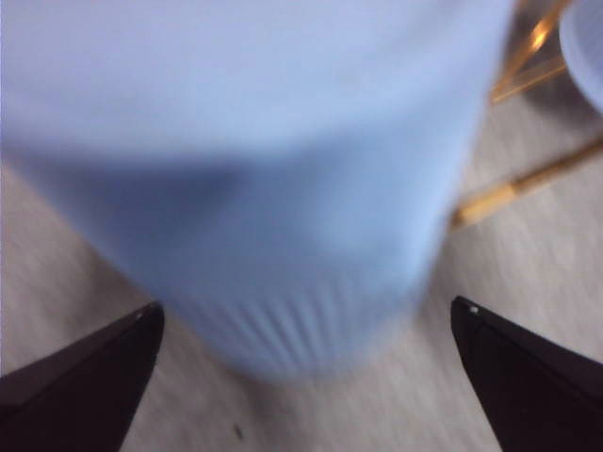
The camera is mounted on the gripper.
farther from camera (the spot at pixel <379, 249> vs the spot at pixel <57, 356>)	The spot at pixel <379, 249>.
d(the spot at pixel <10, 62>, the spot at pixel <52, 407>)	0.117 metres.
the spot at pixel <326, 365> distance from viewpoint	0.168 metres.
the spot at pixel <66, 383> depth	0.086 metres.
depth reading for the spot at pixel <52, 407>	0.082 metres.
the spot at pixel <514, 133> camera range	0.187 metres.
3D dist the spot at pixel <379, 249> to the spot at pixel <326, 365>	0.051 metres.
